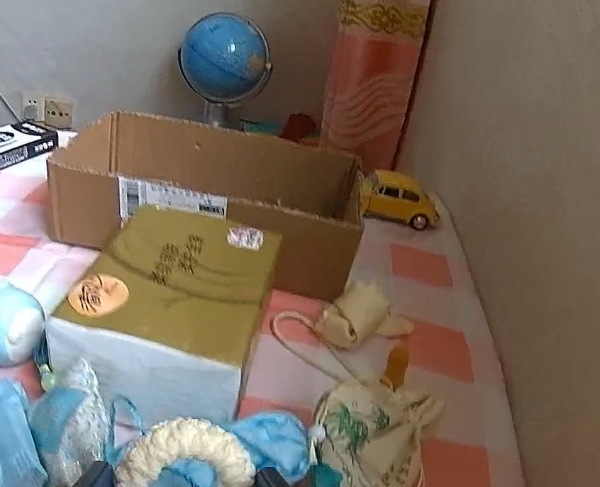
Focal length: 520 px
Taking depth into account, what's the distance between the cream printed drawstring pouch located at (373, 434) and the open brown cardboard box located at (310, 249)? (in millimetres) Close to 158 mm.
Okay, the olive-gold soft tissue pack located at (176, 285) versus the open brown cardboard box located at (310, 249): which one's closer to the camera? The olive-gold soft tissue pack is nearer the lens.
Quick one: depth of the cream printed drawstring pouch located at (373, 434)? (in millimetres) I'd estimate 230 mm.
